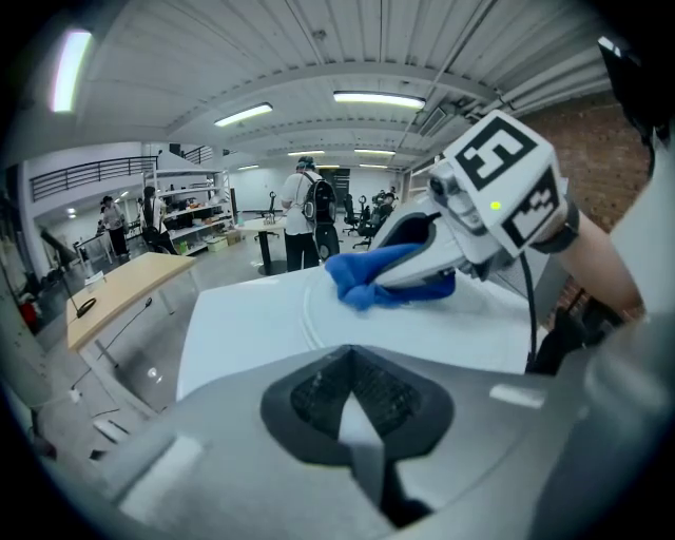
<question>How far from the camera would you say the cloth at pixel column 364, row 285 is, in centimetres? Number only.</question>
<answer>16.4</answer>
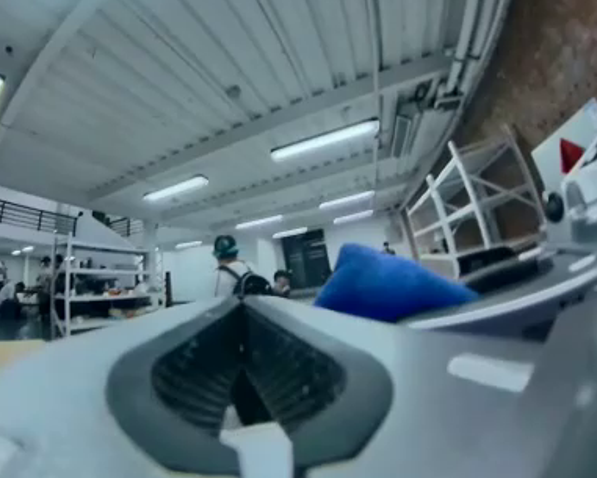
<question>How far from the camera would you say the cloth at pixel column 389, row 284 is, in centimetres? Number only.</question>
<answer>13.6</answer>
